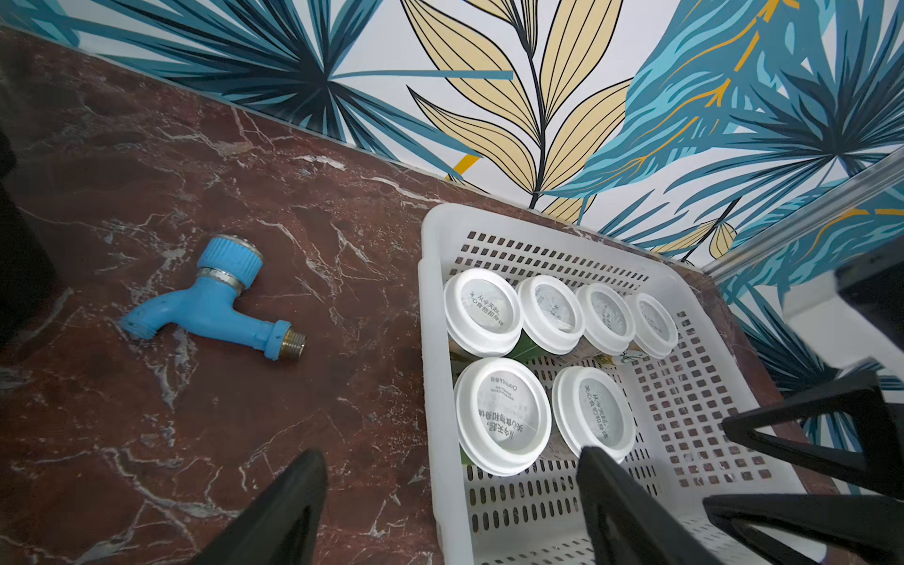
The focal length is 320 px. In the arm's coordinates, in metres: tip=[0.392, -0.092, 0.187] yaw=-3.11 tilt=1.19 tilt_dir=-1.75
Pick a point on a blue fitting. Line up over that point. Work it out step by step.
Blue fitting: pixel (211, 303)
Spot straight below the gripper: (335, 509)
Gap right in the image ≈ -0.114 m
Gap up in the image ≈ 0.108 m
Image right, in the arm's axes = (cos(yaw), sin(yaw)) = (cos(-3.11), sin(-3.11)) = (-1.000, -0.032)
Image up, in the arm's axes = (-sin(yaw), cos(yaw)) = (0.032, -1.000)
Move = gap right · image right + gap up · image up = -0.114 · (-1.000, -0.032) + 0.108 · (0.032, -1.000) = (0.117, -0.104) m
New position = tip + move = (0.392, -0.092) + (0.117, -0.104) = (0.509, -0.196) m
Length of the move = √(0.117² + (-0.104)²) = 0.157 m
Lined up to begin with (within 0.02 m)? 0.157 ≥ 0.02, so no
